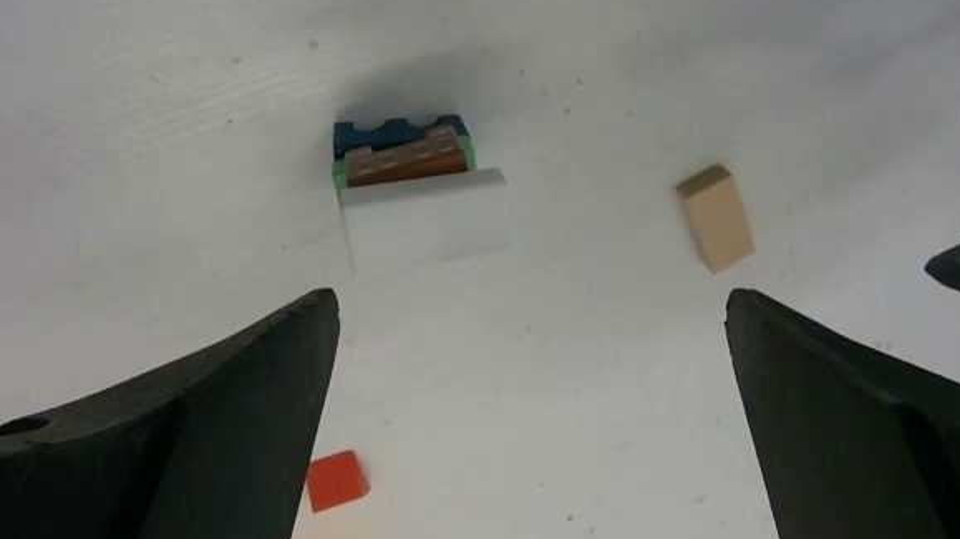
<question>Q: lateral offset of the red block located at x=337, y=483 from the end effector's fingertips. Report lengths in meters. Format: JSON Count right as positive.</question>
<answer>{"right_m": -0.121}</answer>
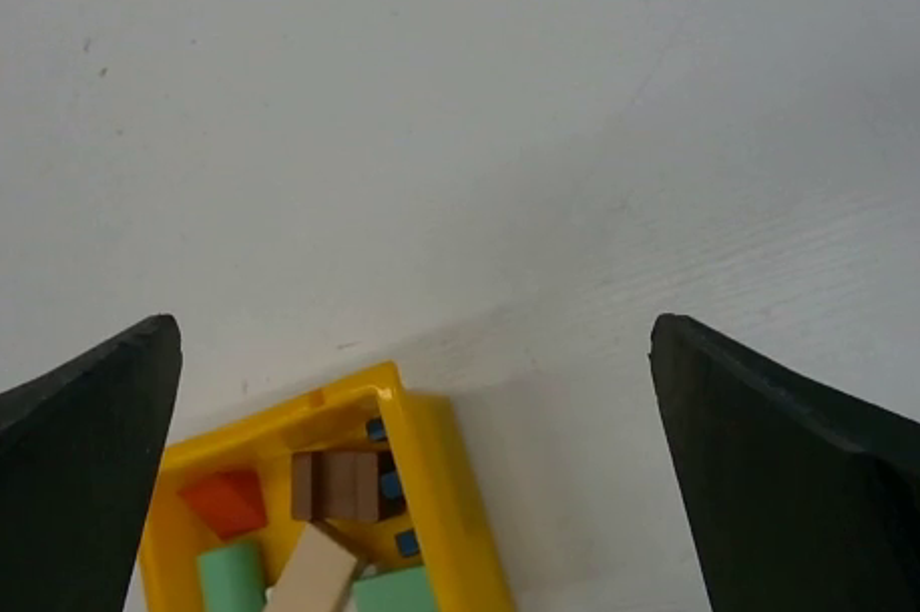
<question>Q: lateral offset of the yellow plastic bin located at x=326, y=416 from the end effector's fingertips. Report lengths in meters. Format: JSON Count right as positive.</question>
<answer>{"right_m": -0.040}</answer>
